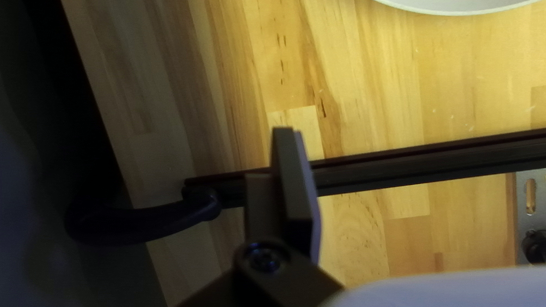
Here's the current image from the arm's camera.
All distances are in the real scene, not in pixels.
distance from the point at x=131, y=36 to the point at x=333, y=265 is roughly 24.0 cm
Measured from the camera, the point at x=416, y=130 is 41.6 cm away.
In camera coordinates, the point at x=131, y=36 has a depth of 39.1 cm.
The point at x=456, y=98 is at a depth of 40.3 cm.
distance from the point at x=456, y=98 to the point at x=416, y=130 is roughly 3.4 cm
Given the point at x=202, y=100 and the point at x=333, y=265, the farther one from the lens is the point at x=333, y=265.
Along the camera's viewing axis, the point at x=321, y=58 is 39.4 cm out.
